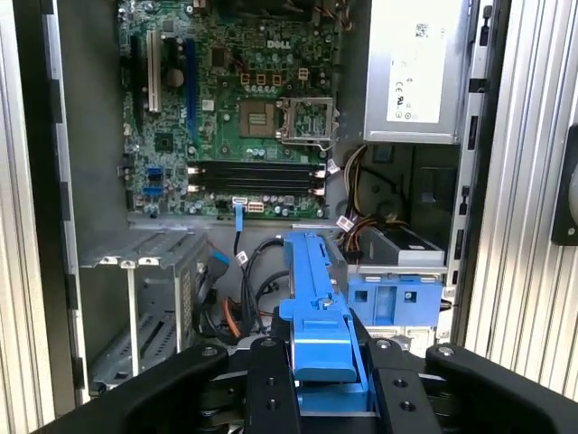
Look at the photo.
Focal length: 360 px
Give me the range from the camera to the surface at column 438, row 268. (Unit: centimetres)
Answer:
It's about 30.7 cm away.
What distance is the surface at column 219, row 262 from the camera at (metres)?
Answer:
I'd estimate 0.400 m.
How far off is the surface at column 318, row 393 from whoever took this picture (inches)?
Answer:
The depth is 4.4 in.
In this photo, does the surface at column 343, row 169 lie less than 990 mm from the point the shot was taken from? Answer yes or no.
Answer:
yes
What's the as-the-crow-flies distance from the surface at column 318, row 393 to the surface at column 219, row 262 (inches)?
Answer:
Straight line: 11.9 in.
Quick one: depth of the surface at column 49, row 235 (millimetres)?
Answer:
It's about 282 mm away.
